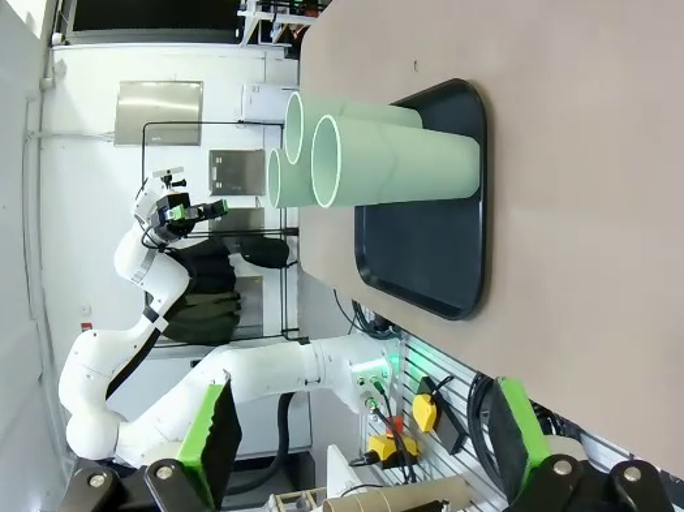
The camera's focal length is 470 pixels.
I need to know which is nearer the camera, the cups located at <390, 166> or point <95, 119>.

cups located at <390, 166>

checking depth order, point <635, 312> or point <87, 87> nearer the camera?

point <635, 312>

Figure out whether point <158, 218> or point <85, 244> is nearer the camera.

point <158, 218>

the camera and point <605, 269> less than 0.2 m apart?

no

Work out how far point <87, 87> is from the cups located at <390, 166>. Use metres. Number only.

4.449

Find the distance between point <159, 482> and the camera. Use metres. Number only.

0.090

Measure the straight-line distance from point <159, 482> to point <635, 312>. Use metres. Number only.

0.319

